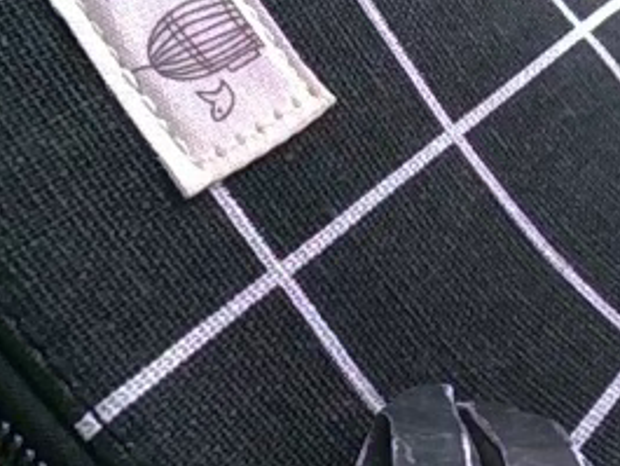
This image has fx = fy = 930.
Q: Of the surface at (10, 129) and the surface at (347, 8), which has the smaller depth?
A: surface at (10, 129)
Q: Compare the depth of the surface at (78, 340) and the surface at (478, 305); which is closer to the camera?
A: surface at (78, 340)
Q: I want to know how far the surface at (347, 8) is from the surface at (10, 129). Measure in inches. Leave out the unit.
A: 2
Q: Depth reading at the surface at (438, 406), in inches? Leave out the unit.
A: 3
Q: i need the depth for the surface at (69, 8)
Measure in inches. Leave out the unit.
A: 4
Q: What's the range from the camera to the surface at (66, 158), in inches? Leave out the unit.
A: 4
